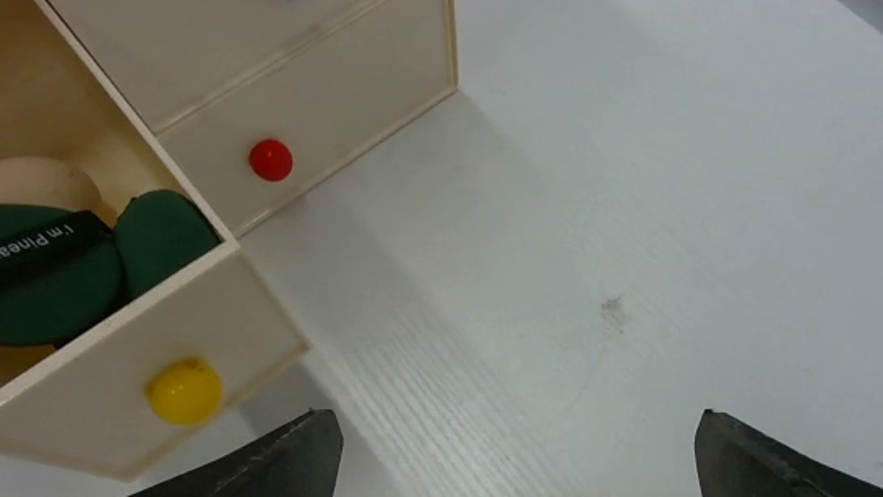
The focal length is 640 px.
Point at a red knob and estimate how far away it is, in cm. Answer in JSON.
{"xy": [268, 158], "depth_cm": 29.2}
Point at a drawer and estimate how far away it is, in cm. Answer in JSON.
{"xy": [174, 21], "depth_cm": 22.3}
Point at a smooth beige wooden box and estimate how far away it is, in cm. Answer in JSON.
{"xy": [73, 411], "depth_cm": 15.8}
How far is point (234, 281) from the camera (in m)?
0.164
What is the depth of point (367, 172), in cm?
34.1
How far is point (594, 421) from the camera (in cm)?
29.4
